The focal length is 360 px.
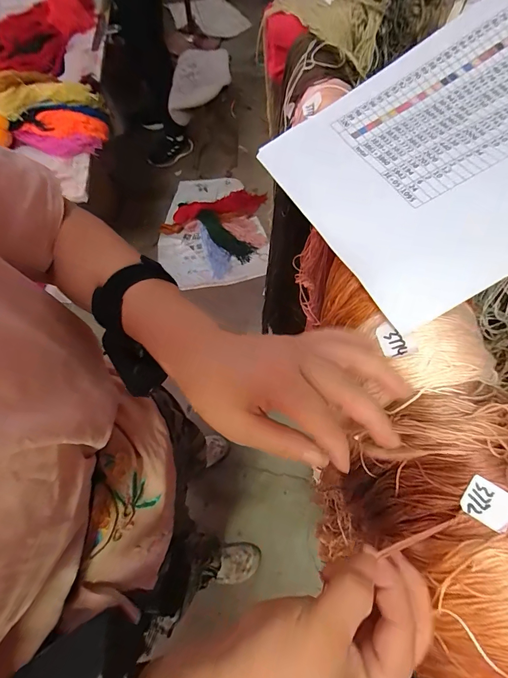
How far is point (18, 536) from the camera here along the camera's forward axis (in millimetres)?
195

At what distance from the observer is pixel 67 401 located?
240 mm

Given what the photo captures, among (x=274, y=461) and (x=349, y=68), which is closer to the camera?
(x=349, y=68)

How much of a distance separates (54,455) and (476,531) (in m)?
0.25

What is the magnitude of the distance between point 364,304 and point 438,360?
0.201ft

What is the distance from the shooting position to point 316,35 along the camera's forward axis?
14.40 inches

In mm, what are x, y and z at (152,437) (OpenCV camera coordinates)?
(-106, 103, 375)

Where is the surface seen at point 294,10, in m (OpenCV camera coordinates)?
(0.042, -0.339, 0.367)

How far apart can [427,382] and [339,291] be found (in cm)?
9.2

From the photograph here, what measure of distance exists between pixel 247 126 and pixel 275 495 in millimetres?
2012

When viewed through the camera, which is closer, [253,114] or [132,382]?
[132,382]

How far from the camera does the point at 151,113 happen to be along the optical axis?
5.863 feet

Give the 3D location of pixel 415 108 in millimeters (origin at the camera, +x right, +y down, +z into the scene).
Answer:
(135, -192, 296)

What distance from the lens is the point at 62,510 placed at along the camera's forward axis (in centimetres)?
22.5

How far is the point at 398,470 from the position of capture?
245 mm

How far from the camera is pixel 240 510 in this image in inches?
43.38

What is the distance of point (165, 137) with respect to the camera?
1845mm

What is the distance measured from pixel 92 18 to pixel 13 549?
1.76 meters

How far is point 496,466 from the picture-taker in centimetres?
20.2

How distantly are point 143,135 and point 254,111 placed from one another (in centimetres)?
65.0

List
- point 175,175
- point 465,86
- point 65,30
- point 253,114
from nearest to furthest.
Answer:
1. point 465,86
2. point 65,30
3. point 175,175
4. point 253,114

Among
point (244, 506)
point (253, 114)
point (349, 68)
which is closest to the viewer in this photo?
point (349, 68)
